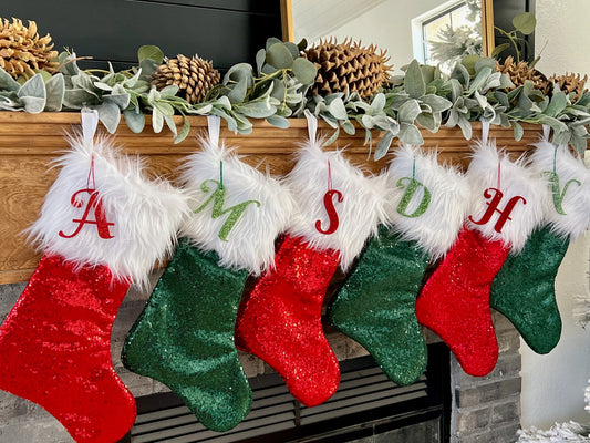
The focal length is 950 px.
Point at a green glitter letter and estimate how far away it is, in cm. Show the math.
Pixel: (220, 209)
Edge pixels: (203, 182), (235, 224)
Span in pixels = √((235 - 203)² + (224 - 182)²) = 53 px
Actual span ≈ 8.5 cm
Distance from the camera = focal length × actual span / span in pixels = 950 × 8.5 / 53 = 152.4 cm
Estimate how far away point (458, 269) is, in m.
1.868
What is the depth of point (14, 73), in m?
1.399
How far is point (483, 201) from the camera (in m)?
1.817
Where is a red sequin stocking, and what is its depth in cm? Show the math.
Pixel: (293, 320)
Edge pixels: (287, 236), (304, 404)
Span in pixels = √((304 - 287)² + (404 - 236)²) = 169 px
Actual span ≈ 29.7 cm
Distance from the camera = focal length × actual span / span in pixels = 950 × 29.7 / 169 = 167.0 cm
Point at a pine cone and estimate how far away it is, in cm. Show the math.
Pixel: (348, 68)
Edge pixels: (304, 55), (389, 73)
Span in pixels = √((389 - 304)² + (73 - 55)²) = 87 px
Actual span ≈ 14.6 cm
Distance from the camera = focal length × actual span / span in pixels = 950 × 14.6 / 87 = 159.4 cm
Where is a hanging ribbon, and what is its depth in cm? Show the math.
Pixel: (89, 124)
Edge pixels: (89, 109), (89, 145)
Span in pixels = 145 - 109 = 36 px
Actual span ≈ 5.5 cm
Distance from the camera = focal length × actual span / span in pixels = 950 × 5.5 / 36 = 145.1 cm
